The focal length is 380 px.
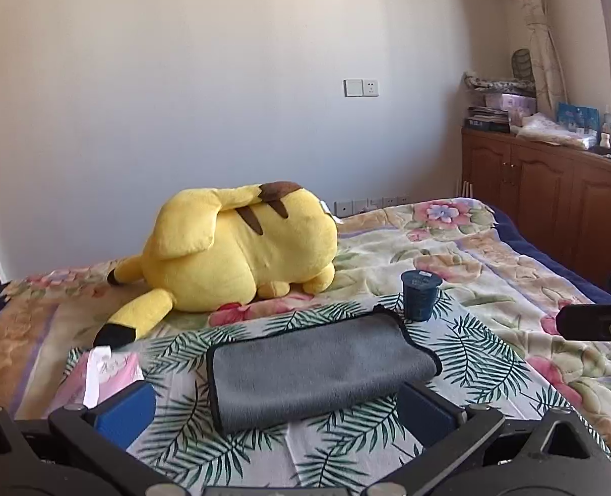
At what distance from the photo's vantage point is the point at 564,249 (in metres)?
1.22

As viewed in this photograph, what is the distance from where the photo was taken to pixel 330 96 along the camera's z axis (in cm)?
155.0

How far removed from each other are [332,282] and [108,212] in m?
1.18

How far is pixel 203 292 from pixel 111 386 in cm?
27.1

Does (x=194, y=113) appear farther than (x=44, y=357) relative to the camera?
Yes

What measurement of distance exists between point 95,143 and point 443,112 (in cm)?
160.2

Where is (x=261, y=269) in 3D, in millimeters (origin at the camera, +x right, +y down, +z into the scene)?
(-78, 38, 668)

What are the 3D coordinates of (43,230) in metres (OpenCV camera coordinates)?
(-1.173, -0.118, 1.396)

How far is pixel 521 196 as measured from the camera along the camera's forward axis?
142.7 centimetres

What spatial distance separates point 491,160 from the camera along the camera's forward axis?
1583mm

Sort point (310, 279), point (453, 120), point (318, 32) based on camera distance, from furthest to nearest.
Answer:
1. point (453, 120)
2. point (318, 32)
3. point (310, 279)

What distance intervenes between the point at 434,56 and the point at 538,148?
0.68 meters

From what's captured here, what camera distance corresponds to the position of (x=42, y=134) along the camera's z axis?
4.142ft

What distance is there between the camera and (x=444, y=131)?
1729 millimetres

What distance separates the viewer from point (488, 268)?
0.75 metres

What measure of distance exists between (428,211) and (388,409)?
736 millimetres

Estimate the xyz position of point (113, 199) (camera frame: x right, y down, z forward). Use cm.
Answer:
(-81.4, -23.1, 145.5)

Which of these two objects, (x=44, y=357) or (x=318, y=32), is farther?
(x=318, y=32)

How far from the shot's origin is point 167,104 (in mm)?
1390

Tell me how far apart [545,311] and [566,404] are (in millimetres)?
269

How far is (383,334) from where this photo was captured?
0.51 m

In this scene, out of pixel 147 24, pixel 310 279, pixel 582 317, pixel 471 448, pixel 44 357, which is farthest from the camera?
pixel 147 24

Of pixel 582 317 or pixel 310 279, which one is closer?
pixel 582 317
